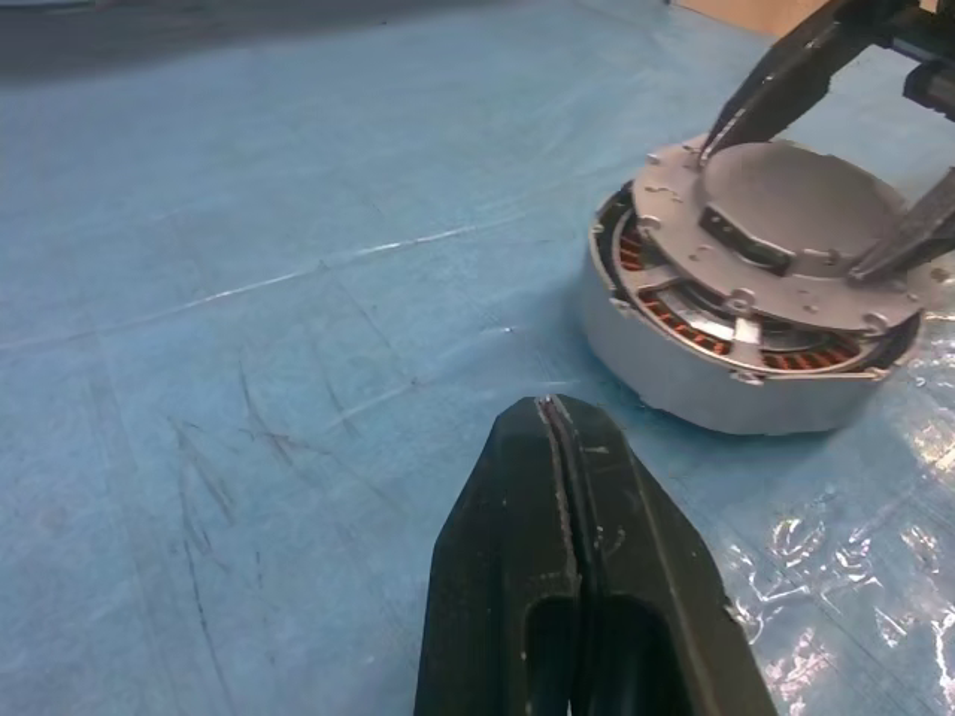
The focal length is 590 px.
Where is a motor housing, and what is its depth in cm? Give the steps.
Location: (702, 381)
Edge pixels: (584, 282), (921, 293)
Span in pixels = sqrt((921 - 584)^2 + (293 - 282)^2) = 337 px
Actual span: about 9.2 cm
Distance from the camera = focal length * actual span / span in pixels = 590 * 9.2 / 337 = 16.1 cm
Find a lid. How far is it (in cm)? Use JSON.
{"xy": [776, 223], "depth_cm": 16.7}
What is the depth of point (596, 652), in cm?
6.1
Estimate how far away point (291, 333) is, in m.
0.195
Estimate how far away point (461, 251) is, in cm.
23.2
